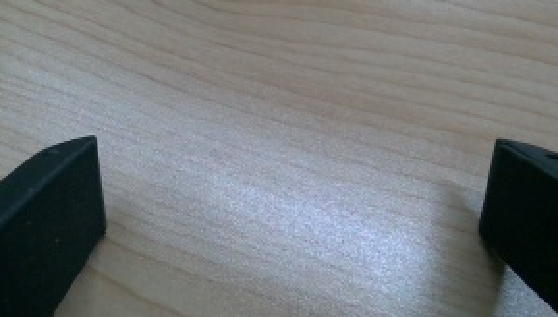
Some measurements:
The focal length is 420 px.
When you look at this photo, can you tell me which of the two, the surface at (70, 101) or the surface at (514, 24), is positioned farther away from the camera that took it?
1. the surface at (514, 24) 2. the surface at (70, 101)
1

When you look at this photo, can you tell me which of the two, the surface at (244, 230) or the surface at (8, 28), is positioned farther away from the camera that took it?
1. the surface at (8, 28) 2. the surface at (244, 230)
1

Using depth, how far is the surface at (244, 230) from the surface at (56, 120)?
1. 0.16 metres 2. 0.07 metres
2

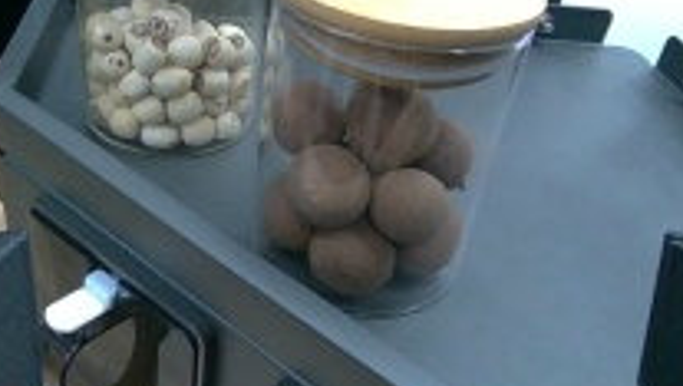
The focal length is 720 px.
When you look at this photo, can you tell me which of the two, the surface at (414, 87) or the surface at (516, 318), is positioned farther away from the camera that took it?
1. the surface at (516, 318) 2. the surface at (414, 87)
1

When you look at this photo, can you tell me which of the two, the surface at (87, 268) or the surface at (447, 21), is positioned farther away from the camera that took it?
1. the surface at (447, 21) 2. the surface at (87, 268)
2

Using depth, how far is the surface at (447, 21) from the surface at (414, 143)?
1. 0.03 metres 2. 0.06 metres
1

